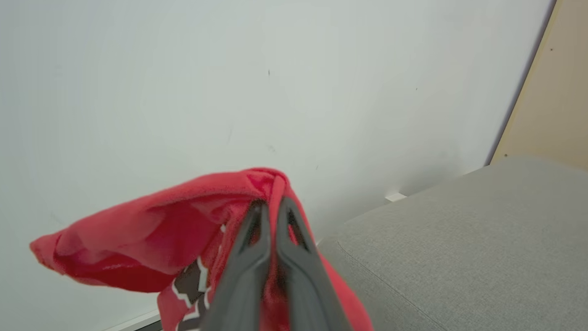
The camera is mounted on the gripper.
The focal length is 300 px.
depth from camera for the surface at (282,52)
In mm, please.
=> Around 642 mm.
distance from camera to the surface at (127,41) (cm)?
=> Around 45.3 cm.
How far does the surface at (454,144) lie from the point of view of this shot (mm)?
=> Around 1347 mm.
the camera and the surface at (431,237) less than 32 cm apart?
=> Nope.
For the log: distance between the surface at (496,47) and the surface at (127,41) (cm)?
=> Around 133.1 cm.
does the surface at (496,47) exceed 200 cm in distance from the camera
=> Nope.
